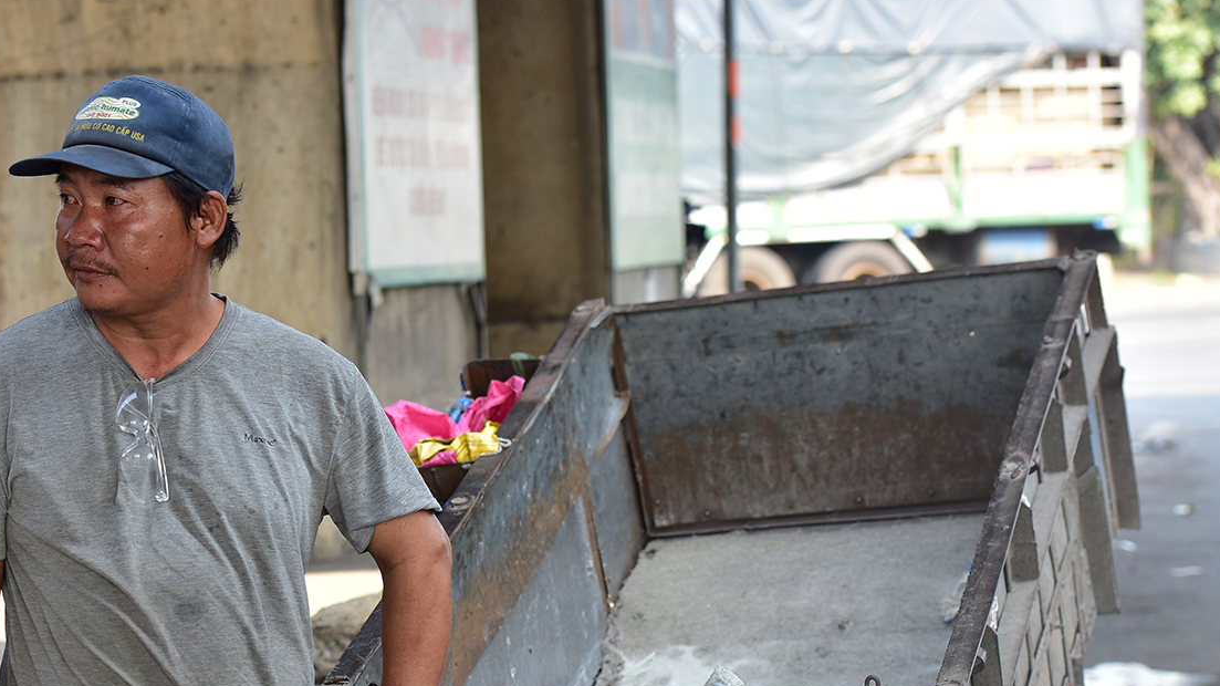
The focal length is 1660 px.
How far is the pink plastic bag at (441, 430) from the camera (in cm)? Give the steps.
Edge pixels: (385, 412), (524, 381)
Real span: about 37.4 cm
Span in pixels = sqrt((524 - 385)^2 + (412 - 381)^2) = 142 px
Depth = focal length * real span / span in pixels = 1660 * 37.4 / 142 = 437.2 cm
